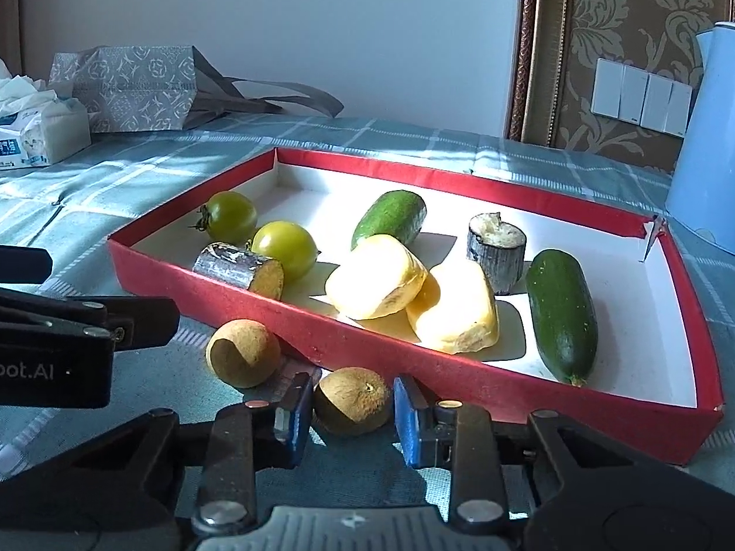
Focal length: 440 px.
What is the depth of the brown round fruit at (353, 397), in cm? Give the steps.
True size ≈ 2.6 cm
Edges: (353, 367), (353, 437)
Apparent size = 437 - 367 = 70 px
Depth = focal length * true size / apparent size = 440 * 2.6 / 70 = 16.3 cm
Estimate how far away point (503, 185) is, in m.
0.302
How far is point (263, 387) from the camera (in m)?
0.179
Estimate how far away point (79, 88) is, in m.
0.508
